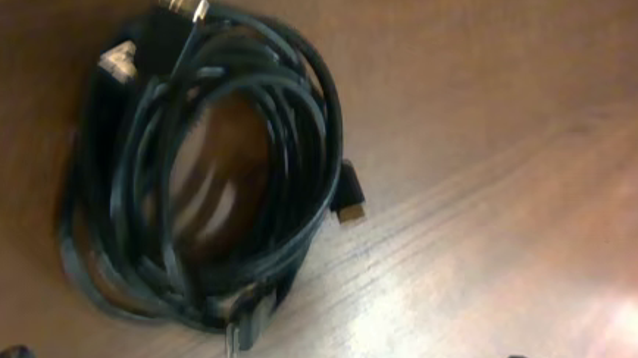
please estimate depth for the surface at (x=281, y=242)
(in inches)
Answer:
7.9 inches
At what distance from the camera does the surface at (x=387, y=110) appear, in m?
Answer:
0.277 metres
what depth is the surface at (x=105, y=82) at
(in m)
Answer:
0.165 metres
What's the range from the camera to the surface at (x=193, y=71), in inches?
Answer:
6.4 inches
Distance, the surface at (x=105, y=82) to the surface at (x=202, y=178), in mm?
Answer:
56 millimetres
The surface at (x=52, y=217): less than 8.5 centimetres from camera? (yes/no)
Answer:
no
